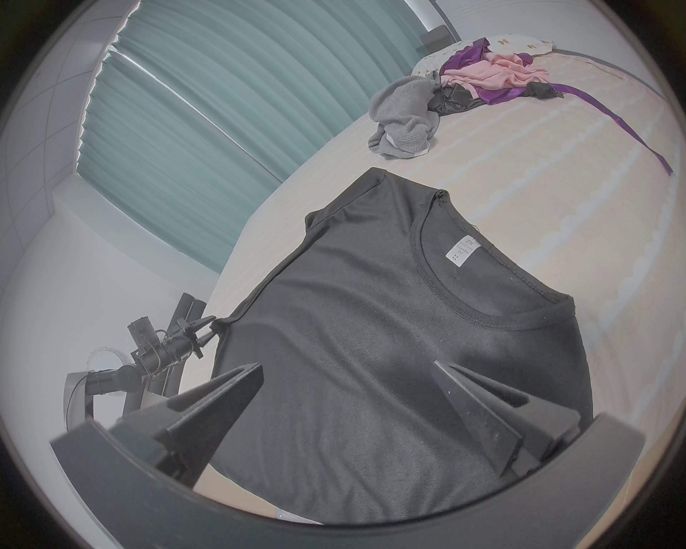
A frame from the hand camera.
Query: Please tell me whether the spot at (266, 130) or the spot at (459, 208) is farther from the camera.
Result: spot at (266, 130)
Query: i need the depth for the spot at (202, 162)
In meters, please. Leave out the unit.
Result: 1.258
Query: Depth of the spot at (496, 213) from the viewer in meters? Leave out the unit.
Result: 0.151
Query: What's the distance to the spot at (258, 191) from the camera position in meters? Leave out the unit.
Result: 1.543
Query: what is the distance from camera to the spot at (208, 350) minus the distance to the spot at (322, 270)
In meters, please. Leave out the unit.
Result: 0.207
Query: Estimate the true distance between the spot at (266, 130) and the spot at (459, 208). In meters, please. Leave out the unit.
Result: 1.612
